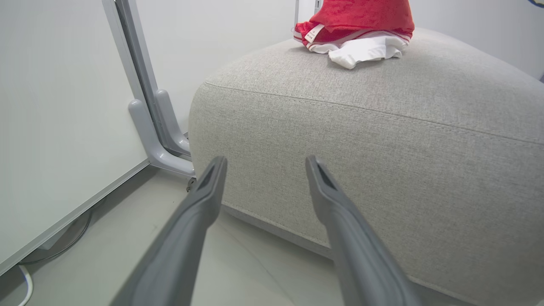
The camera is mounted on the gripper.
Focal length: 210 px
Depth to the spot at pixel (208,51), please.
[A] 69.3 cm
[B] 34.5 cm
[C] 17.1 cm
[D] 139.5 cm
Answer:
A
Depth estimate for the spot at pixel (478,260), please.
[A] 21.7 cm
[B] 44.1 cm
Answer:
A
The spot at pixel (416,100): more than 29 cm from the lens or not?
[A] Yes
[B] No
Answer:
B
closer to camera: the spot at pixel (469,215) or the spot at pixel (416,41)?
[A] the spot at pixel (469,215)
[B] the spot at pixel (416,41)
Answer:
A
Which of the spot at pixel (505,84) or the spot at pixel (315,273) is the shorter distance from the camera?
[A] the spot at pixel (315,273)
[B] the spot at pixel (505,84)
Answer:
B
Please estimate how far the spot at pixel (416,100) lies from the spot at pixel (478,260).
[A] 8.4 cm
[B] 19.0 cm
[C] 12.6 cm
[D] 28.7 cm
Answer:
B
